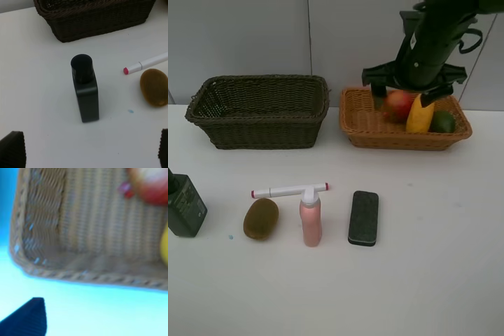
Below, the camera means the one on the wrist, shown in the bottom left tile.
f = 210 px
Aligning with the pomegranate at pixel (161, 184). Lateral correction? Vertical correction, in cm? Aligning the claw with the pomegranate at pixel (161, 184) in the gripper frame takes 5.5cm right and 5.0cm up.
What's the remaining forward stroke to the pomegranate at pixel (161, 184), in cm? For the fingertips to be even with the pomegranate at pixel (161, 184), the arm must advance 15.2cm.
